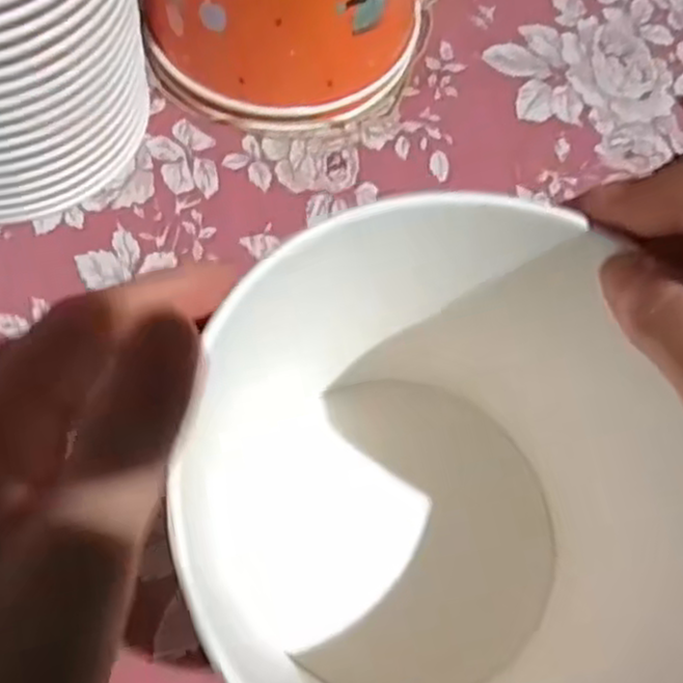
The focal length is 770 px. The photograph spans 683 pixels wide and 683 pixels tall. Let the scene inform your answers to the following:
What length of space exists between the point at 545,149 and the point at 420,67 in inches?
3.50

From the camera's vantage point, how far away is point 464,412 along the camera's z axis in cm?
34.8

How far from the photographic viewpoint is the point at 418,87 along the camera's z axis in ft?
1.521

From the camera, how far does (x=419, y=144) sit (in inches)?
17.48

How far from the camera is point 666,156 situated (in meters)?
0.461

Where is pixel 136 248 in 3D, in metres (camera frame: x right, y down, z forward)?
(-0.107, -0.048, 0.391)

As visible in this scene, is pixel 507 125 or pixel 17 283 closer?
pixel 17 283

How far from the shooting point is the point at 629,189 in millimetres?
226

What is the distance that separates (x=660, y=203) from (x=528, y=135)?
0.834 feet

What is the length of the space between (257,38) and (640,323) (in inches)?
10.19

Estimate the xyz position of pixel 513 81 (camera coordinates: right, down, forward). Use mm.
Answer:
(98, -153, 476)

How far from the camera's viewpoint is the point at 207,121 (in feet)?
1.428

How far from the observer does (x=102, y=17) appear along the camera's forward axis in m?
0.374

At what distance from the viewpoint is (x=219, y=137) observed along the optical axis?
1.413 ft

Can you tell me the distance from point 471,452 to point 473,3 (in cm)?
30.9

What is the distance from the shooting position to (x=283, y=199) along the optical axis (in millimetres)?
413

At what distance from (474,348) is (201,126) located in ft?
0.673

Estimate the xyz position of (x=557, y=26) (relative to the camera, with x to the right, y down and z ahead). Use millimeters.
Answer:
(131, -195, 505)

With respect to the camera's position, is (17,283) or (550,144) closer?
(17,283)

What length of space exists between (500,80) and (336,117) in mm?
105
